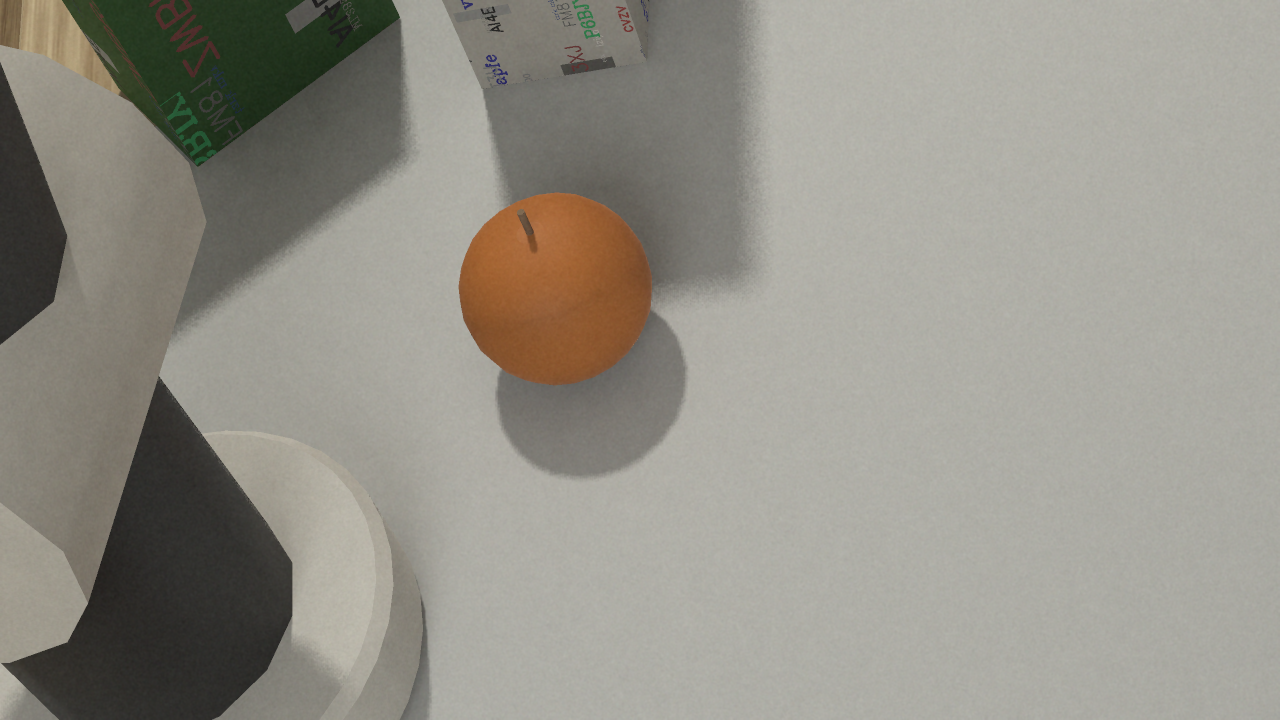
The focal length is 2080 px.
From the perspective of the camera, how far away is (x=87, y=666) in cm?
57.1

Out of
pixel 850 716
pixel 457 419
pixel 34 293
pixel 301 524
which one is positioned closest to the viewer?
pixel 34 293

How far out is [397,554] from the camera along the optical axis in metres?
0.642

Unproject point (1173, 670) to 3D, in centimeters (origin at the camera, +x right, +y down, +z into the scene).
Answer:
(14.8, 8.6, 57.9)

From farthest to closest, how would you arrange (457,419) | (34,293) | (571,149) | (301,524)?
(571,149) > (457,419) > (301,524) > (34,293)

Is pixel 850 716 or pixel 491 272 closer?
pixel 850 716

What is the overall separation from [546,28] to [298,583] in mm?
241

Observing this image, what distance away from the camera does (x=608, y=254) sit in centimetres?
65.7

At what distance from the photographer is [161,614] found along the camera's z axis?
57.0 centimetres

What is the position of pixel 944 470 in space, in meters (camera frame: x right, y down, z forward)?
(0.093, 0.034, 0.637)

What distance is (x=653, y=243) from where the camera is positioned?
721 mm

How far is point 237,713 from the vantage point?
0.606m

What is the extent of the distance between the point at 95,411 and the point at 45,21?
0.433 m

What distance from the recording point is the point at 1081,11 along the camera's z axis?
28.95 inches

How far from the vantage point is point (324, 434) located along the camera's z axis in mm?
707

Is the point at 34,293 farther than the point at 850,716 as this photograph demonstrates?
No

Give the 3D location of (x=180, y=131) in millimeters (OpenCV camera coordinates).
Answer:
(-174, -86, 788)

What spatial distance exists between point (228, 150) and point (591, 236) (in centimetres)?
21.0

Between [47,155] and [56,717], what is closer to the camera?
[47,155]

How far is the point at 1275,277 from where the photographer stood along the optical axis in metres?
0.648

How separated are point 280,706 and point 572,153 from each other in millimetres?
246

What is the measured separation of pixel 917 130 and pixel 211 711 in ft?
1.012

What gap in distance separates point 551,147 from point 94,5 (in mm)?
170
